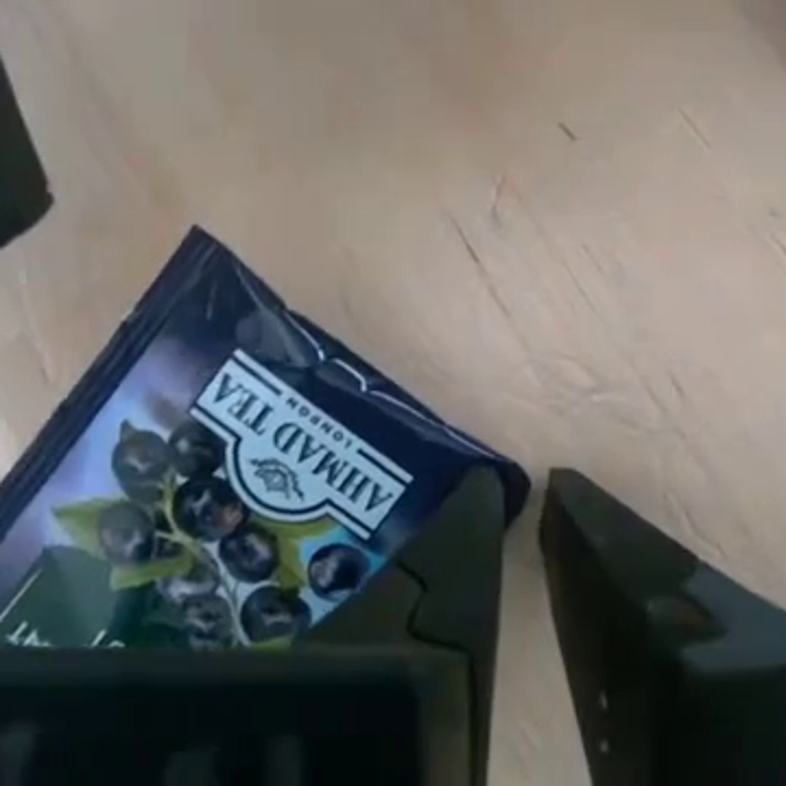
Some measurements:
The alignment correction needed for the dark sachet in the end effector's frame is 4.1 cm left and 1.3 cm up.
Seen from the camera, the dark sachet lies at a depth of 9.4 cm.
